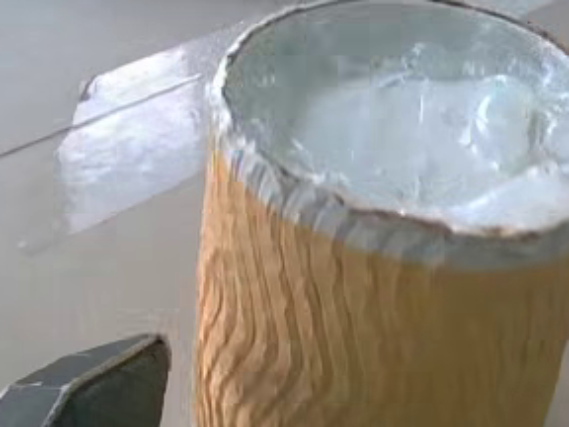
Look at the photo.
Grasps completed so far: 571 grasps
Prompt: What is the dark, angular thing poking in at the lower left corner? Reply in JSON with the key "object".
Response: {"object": "gripper finger"}

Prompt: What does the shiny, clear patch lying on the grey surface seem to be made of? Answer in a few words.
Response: Clear plastic, perhaps tape or film.

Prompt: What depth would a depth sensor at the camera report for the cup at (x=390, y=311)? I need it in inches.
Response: 3.5 inches

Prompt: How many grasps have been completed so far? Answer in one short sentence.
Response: So far, 571 grasps have been completed.

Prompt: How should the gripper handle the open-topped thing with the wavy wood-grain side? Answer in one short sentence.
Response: Grip it gently around the sides and keep it upright so nothing inside spills.

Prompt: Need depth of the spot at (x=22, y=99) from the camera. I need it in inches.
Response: 9.0 inches

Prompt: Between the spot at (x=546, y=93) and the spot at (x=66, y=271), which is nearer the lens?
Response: the spot at (x=546, y=93)

